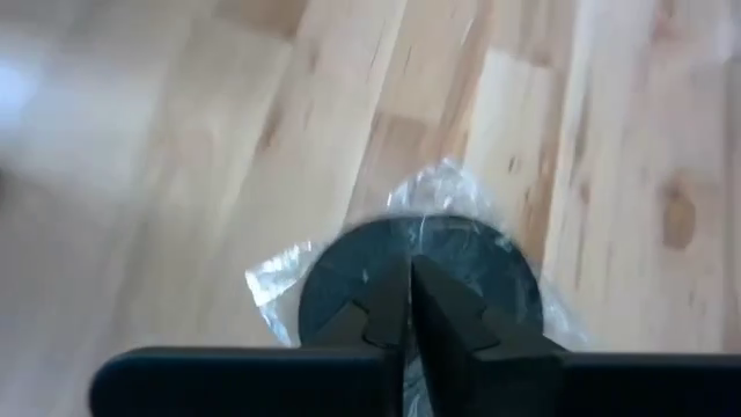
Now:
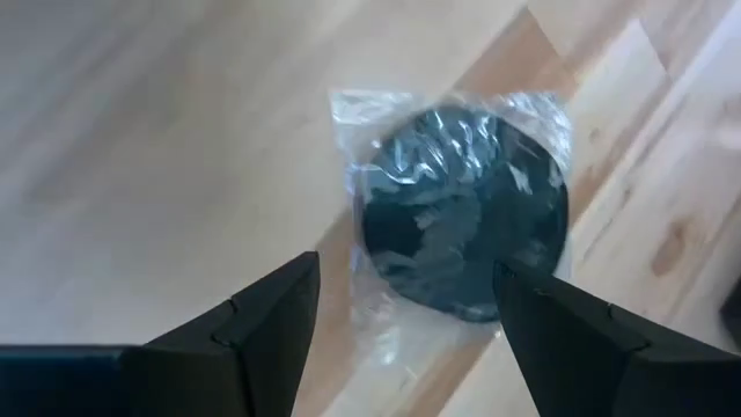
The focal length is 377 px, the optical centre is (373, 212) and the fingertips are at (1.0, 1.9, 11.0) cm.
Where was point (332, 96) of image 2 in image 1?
[245, 282]
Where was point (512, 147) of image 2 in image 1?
[426, 235]
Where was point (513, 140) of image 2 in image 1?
[423, 224]
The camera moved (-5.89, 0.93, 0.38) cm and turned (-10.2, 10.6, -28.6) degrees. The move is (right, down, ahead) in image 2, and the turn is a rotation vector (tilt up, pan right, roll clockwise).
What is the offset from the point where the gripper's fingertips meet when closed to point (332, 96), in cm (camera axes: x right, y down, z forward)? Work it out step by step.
Same point in image 1: (245, 282)
Lens distortion: small
With the camera's turn undone = (245, 282) rotated by (10.2, -10.6, 28.6) degrees = (161, 126)
Disparity in x = 161 - 332 = -171 px
Pixels from centre = 161 - 373 = -212 px
Depth = (focal length * move right - pixels from centre * move ahead) / disparity = (377 * (-5.89) - (-212) * 0.38) / (-171) = (-2220.53 - (-80.56)) / (-171) = -2139.97 / (-171) = 12.5 cm
Right of the camera = (x - centre x) * depth / focal length = (332 - 373) * 12.5 / 377 = -1.4 cm
Down from the camera = (y - centre y) * depth / focal length = (96 - 212) * 12.5 / 377 = -3.8 cm
Offset = (right, down, depth) - fingertips = (-1.4, -3.8, 12.5) - (1.0, 1.9, 11.0) = (-2.4, -5.7, 1.5) cm
Between the fingers? no
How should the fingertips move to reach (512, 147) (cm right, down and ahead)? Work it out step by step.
Same point in image 1: (426, 235)
Lens distortion: small
With the camera's turn undone = (426, 235) rotated by (10.2, -10.6, 28.6) degrees = (358, 176)
Disparity in x = 358 - 512 = -154 px
Pixels from centre = 358 - 373 = -15 px
Depth = (focal length * move right - pixels from centre * move ahead) / disparity = (377 * (-5.89) - (-15) * 0.38) / (-154) = (-2220.53 - (-5.7)) / (-154) = -2214.83 / (-154) = 14.4 cm
Right of the camera = (x - centre x) * depth / focal length = (512 - 373) * 14.4 / 377 = 5.3 cm
Down from the camera = (y - centre y) * depth / focal length = (147 - 212) * 14.4 / 377 = -2.5 cm
Offset = (right, down, depth) - fingertips = (5.3, -2.5, 14.4) - (1.0, 1.9, 11.0) = (4.3, -4.4, 3.4) cm
Between the fingers? no
